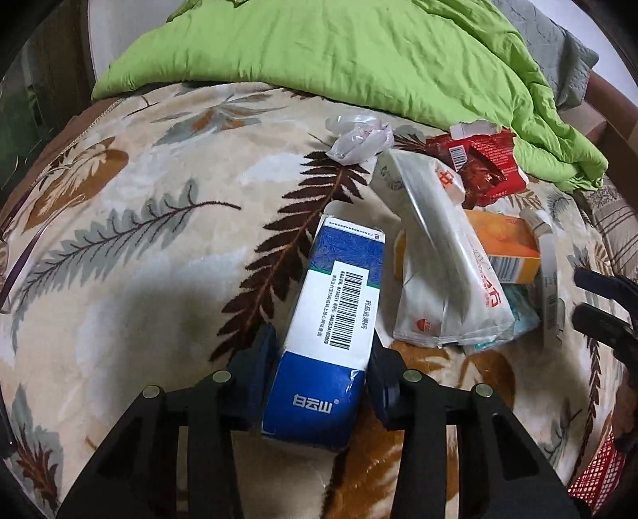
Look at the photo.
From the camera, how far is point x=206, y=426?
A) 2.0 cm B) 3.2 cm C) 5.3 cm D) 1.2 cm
C
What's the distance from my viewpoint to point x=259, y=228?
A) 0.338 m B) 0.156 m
B
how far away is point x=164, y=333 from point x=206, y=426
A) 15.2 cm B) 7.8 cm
B
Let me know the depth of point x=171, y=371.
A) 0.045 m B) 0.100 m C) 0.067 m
B
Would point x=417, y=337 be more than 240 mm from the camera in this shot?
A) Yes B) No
B
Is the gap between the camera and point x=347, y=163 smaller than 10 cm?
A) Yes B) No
B
